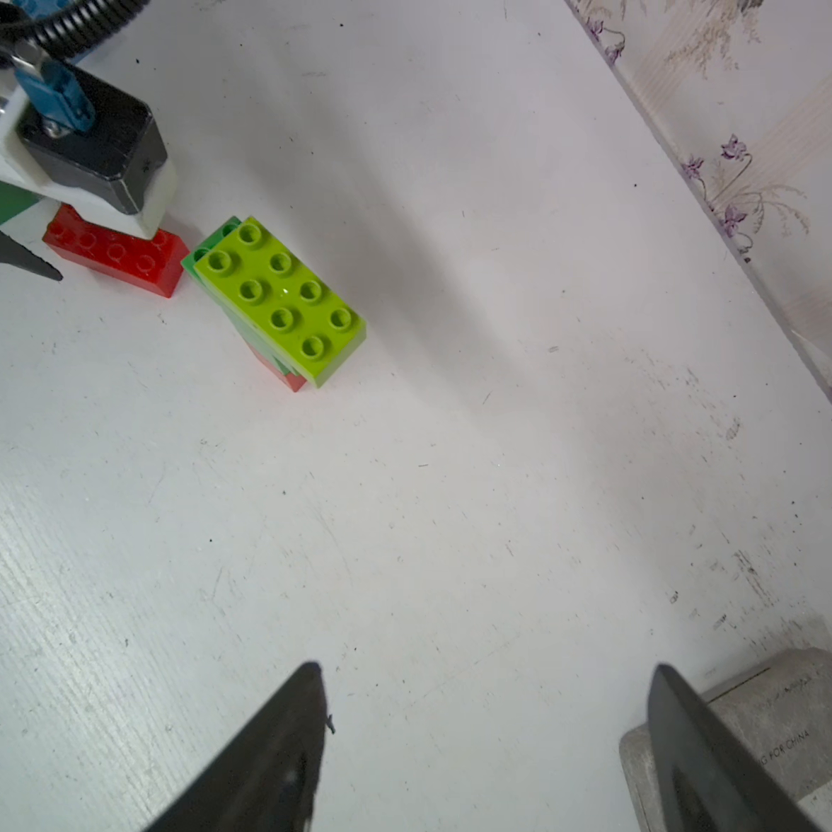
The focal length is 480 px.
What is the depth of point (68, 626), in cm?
25.6
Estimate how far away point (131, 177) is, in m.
0.173
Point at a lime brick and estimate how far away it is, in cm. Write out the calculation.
Position in the image: (275, 293)
Edge pixels: (215, 244), (342, 362)
Apparent span = √((342 - 215)² + (362 - 244)²) = 173 px
Physical span ≈ 6.8 cm
Distance = focal length × physical span / apparent span = 480 × 6.8 / 173 = 18.9 cm
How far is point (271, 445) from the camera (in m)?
0.295
